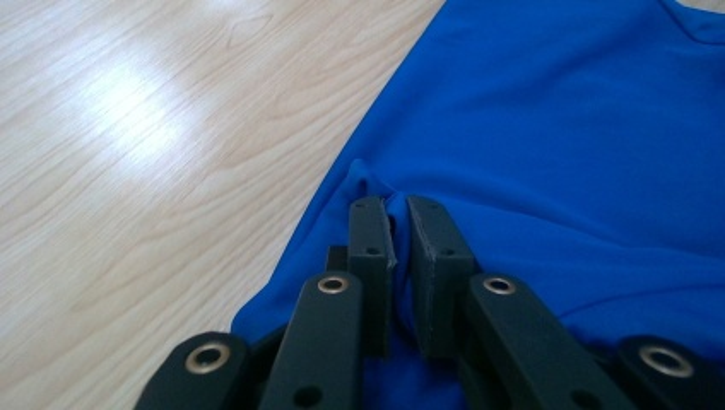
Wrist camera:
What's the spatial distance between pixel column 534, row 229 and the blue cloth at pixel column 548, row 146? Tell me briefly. About 1.6 inches, straight-line.
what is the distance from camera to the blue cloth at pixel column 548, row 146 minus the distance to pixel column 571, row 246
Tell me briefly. Close to 1.2 inches.
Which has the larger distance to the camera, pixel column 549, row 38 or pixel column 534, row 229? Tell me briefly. Probably pixel column 549, row 38.
